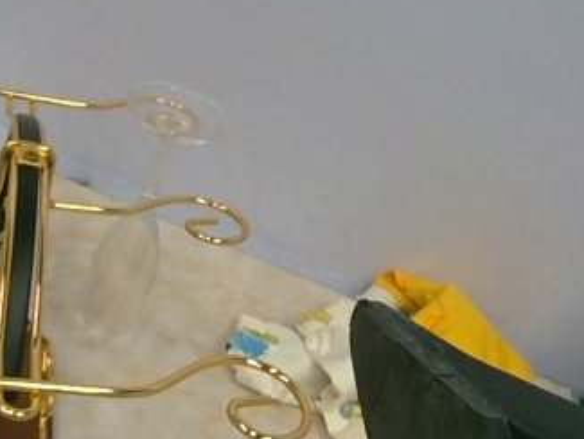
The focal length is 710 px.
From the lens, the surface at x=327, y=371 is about 634mm away.
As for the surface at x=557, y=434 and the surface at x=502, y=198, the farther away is the surface at x=502, y=198.
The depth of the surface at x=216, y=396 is 634mm.
